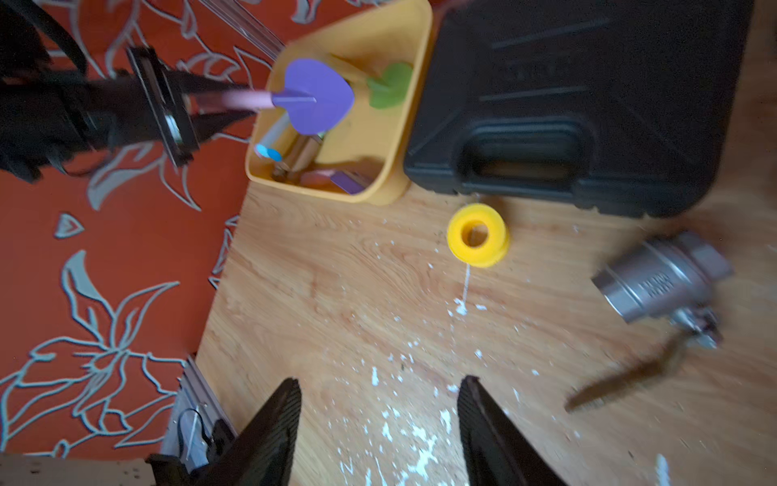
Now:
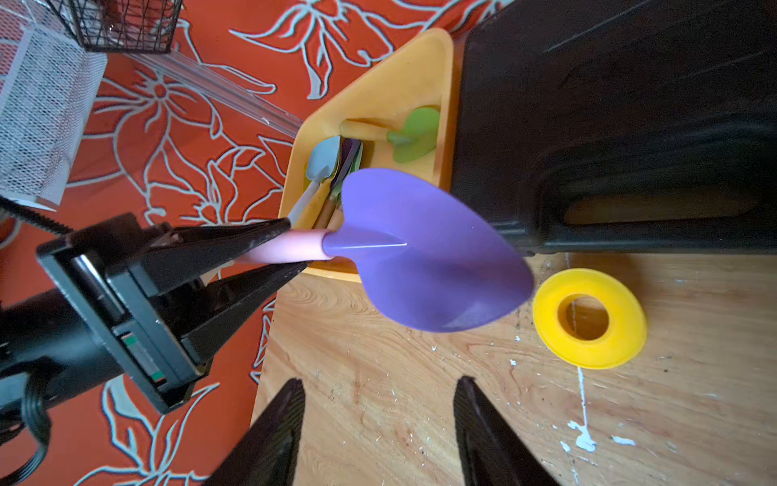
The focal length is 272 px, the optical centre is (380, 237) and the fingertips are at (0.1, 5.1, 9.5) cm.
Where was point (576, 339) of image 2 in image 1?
[468, 246]
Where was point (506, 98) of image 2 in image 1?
[459, 74]
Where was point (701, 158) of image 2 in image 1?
[550, 143]
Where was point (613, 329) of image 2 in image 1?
[489, 242]
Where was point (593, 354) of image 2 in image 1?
[475, 256]
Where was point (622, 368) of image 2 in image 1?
[490, 267]
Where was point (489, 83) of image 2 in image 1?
[451, 58]
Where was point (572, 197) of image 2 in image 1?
[486, 156]
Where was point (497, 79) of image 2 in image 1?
[457, 57]
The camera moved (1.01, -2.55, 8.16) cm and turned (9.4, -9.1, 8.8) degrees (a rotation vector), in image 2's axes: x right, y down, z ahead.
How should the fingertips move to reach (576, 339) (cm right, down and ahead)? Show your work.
In image 1: (468, 246)
Lens distortion: small, but non-square pixels can throw off triangulation
Depth ~ 17.5 cm
Right of the camera ~ 12.6 cm
Down from the camera ~ 6.1 cm
Offset = (right, down, depth) - fingertips = (12.6, 6.1, 17.5) - (0.1, 5.1, 9.5) = (12.5, 1.0, 8.0) cm
Between the fingers? no
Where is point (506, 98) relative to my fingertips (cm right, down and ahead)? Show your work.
In image 1: (459, 74)
Lens distortion: small, but non-square pixels can throw off triangulation
Depth ~ 20.5 cm
Right of the camera ~ 9.5 cm
Down from the camera ~ -9.8 cm
Offset = (right, down, depth) - fingertips = (9.5, -9.8, 20.5) - (0.1, 5.1, 9.5) = (9.4, -14.9, 11.0) cm
Between the fingers? no
